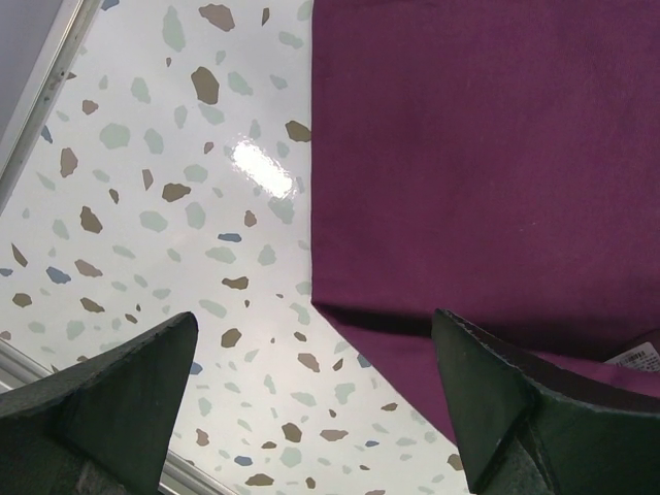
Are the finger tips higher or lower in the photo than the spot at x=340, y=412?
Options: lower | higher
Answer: higher
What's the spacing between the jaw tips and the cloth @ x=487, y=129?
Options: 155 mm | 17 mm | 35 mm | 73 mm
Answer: 155 mm
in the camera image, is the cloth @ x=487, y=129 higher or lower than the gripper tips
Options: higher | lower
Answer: higher
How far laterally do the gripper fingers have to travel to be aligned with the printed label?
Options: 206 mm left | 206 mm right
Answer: 206 mm right
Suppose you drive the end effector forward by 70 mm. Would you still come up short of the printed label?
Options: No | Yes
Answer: No
